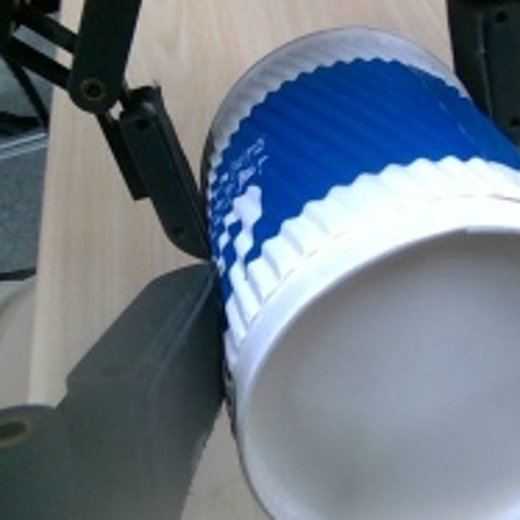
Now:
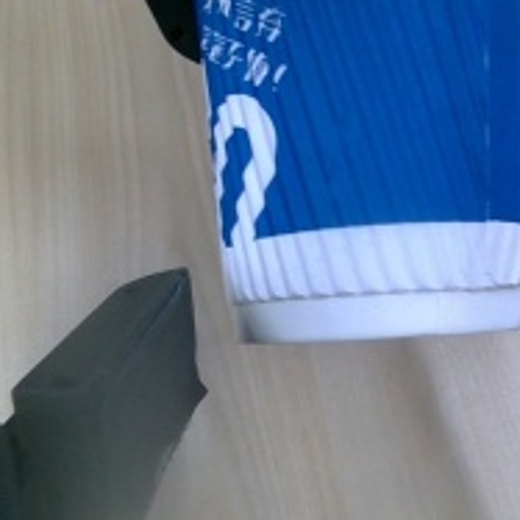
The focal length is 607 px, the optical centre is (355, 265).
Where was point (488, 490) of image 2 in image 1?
out of view
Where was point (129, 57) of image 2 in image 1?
hidden
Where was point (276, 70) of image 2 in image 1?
moved
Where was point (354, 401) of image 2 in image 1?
out of view
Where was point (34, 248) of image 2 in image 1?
hidden
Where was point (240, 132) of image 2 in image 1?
moved
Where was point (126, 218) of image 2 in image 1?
hidden
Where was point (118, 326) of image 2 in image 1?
on the gripper
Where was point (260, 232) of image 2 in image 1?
moved
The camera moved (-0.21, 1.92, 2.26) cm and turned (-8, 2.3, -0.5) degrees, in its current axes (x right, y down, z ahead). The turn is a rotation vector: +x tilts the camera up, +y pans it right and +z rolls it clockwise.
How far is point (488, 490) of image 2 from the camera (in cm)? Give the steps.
In image 1: out of view, so can't triangulate
Estimated depth ≈ 16.7 cm
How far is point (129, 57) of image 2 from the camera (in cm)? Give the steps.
In image 1: hidden, so can't triangulate
Estimated depth ≈ 24.8 cm
